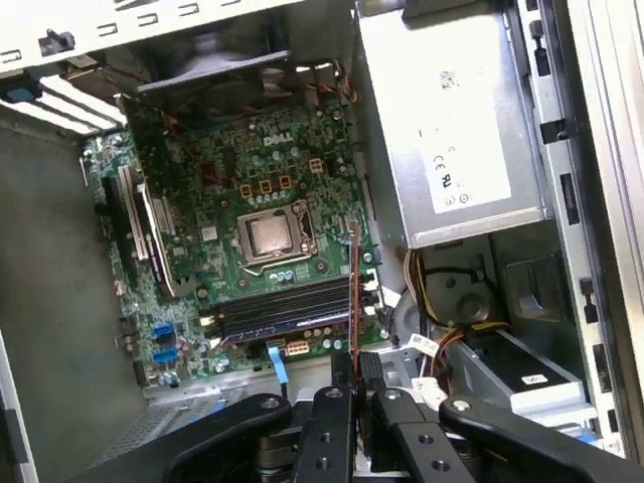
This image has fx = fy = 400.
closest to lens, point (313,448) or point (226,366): Point (313,448).
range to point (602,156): 19.9 centimetres.
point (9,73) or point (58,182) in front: Point (9,73).
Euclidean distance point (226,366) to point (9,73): 27.4 centimetres.
